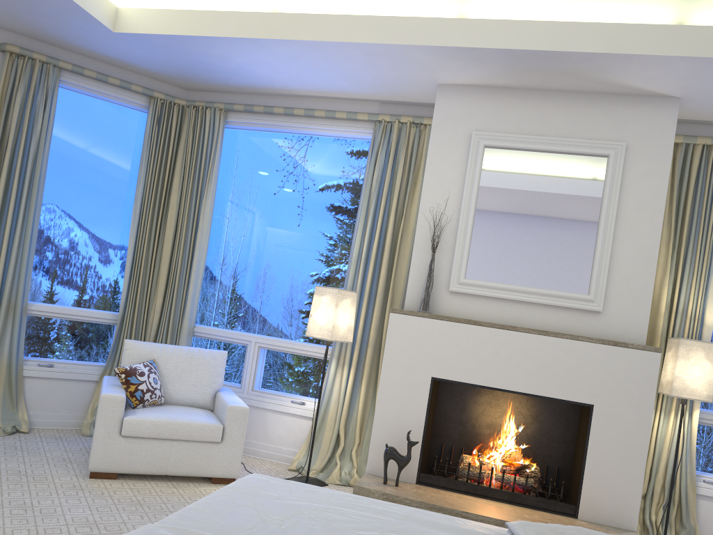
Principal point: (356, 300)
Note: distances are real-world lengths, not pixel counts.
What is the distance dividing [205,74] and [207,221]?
0.99 m

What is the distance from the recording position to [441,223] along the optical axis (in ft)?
11.9

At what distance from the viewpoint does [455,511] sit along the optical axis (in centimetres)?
310

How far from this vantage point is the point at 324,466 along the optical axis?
3.94 m

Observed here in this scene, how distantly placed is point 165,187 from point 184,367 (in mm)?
1398

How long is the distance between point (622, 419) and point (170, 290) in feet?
9.97

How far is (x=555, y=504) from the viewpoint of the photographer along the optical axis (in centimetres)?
331

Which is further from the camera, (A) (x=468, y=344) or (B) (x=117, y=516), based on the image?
(A) (x=468, y=344)

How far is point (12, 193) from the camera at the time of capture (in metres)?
3.87

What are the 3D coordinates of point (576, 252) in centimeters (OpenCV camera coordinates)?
(123, -27, 343)

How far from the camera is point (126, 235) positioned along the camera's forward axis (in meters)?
4.41

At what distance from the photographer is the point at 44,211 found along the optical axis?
4.12 meters

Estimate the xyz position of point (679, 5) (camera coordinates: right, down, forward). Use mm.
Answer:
(1555, -1419, 2964)

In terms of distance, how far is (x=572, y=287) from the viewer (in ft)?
11.2

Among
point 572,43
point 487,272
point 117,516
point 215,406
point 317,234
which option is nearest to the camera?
point 117,516

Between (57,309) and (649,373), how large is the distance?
3.67 metres

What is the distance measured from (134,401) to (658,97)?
11.0 ft

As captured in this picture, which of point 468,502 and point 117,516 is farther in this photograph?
point 468,502

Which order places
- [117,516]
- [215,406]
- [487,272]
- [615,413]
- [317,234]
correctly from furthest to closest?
1. [317,234]
2. [215,406]
3. [487,272]
4. [615,413]
5. [117,516]

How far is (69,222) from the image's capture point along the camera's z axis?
421 centimetres

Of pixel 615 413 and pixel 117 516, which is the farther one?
pixel 615 413

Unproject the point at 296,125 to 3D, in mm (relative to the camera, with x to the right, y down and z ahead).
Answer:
(-419, -1215, 4284)

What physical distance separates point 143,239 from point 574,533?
360 centimetres
